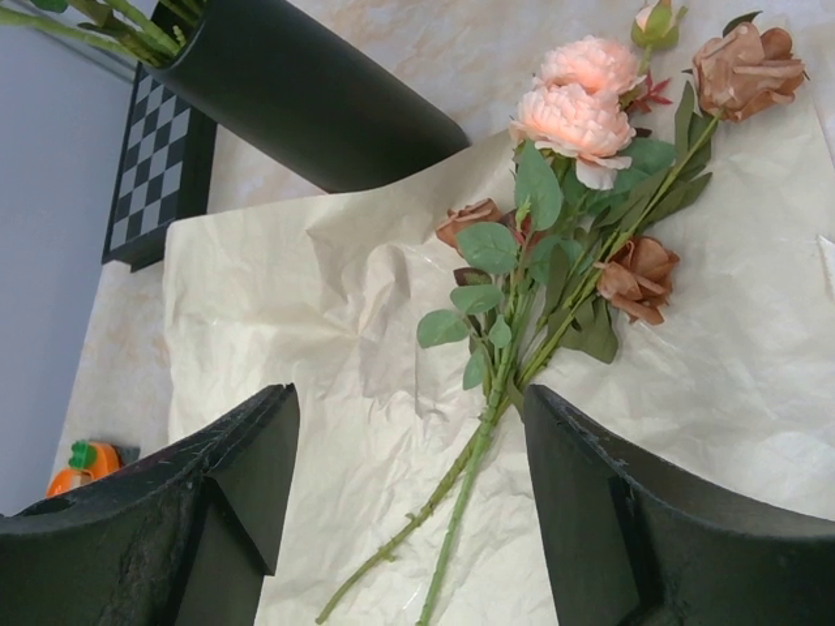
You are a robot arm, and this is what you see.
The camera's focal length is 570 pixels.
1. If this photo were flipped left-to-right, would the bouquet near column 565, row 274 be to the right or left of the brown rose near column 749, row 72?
right
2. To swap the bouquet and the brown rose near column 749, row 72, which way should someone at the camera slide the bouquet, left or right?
right
